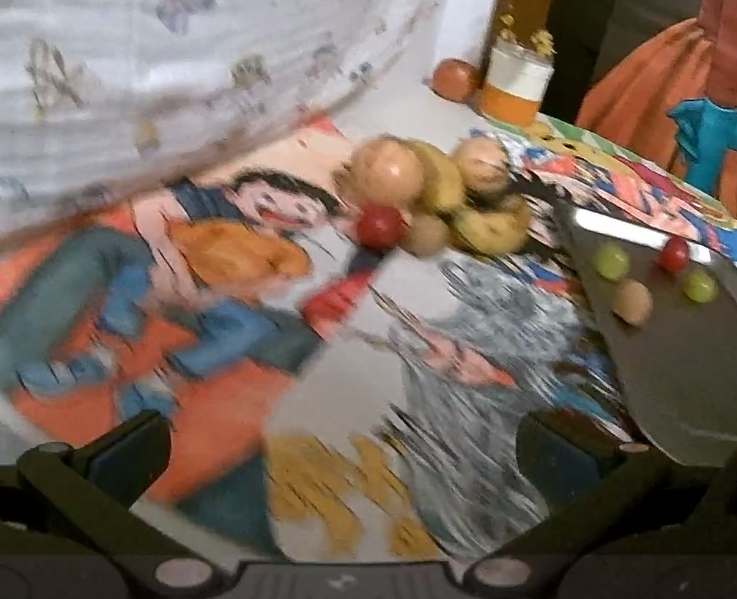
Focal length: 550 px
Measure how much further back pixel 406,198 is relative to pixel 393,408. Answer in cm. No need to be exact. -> About 14 centimeters further away.
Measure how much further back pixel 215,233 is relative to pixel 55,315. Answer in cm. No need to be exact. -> About 9 centimeters further away.
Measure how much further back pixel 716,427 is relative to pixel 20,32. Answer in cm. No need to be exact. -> About 11 centimeters further away.
